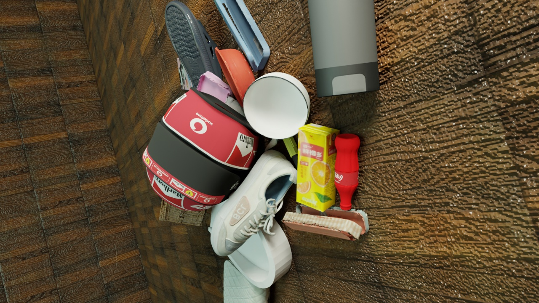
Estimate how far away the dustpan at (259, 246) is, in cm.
88.0
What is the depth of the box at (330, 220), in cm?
66.6
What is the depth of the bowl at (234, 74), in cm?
78.1
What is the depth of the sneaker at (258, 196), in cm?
74.2
